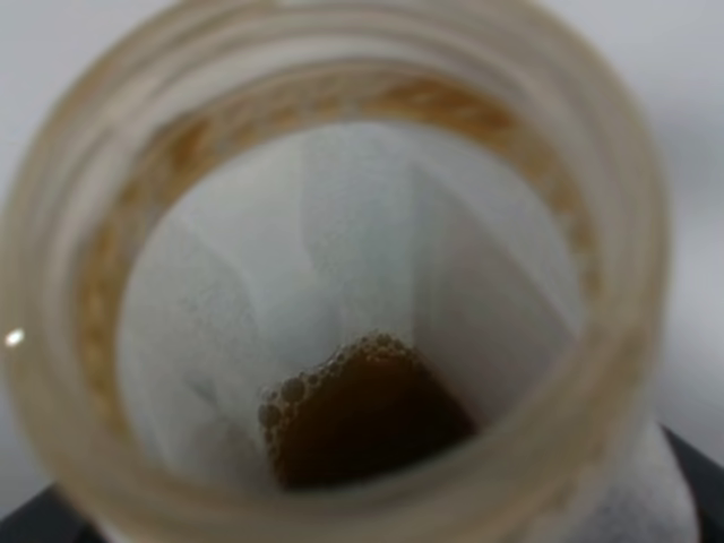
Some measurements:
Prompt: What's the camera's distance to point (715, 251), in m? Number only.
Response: 0.195

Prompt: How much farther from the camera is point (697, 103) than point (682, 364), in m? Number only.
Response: 0.043

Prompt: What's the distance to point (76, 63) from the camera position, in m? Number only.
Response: 0.243

